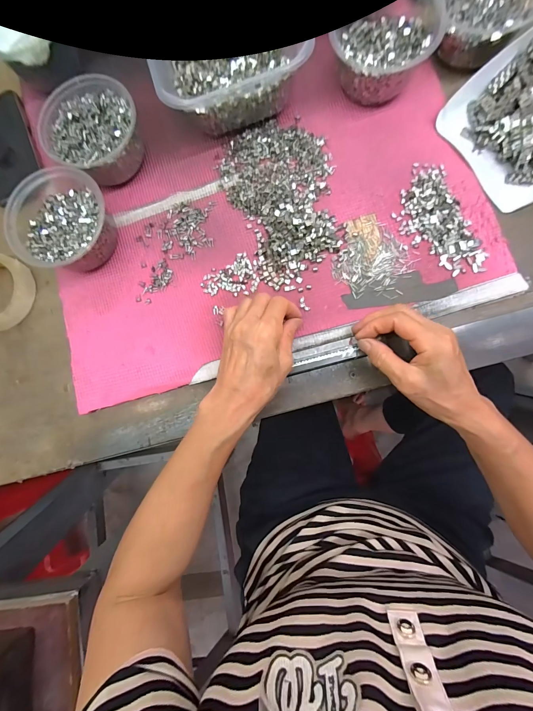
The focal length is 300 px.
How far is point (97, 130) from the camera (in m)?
0.34
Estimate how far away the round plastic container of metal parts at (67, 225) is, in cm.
36.5
